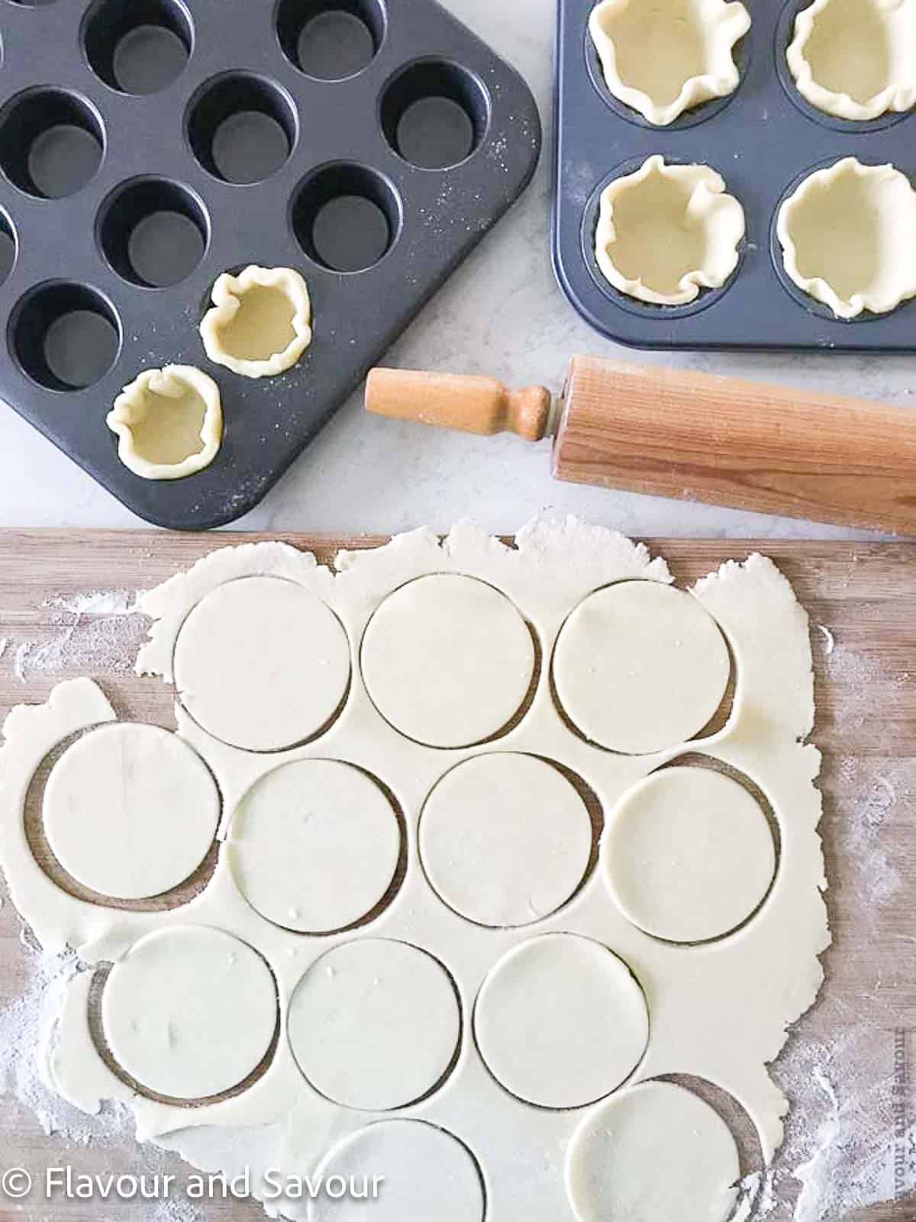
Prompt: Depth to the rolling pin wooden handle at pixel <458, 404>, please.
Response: ~0.820 m.

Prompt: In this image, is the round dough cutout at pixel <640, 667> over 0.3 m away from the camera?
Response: Yes.

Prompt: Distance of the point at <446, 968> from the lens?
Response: ~0.839 m.

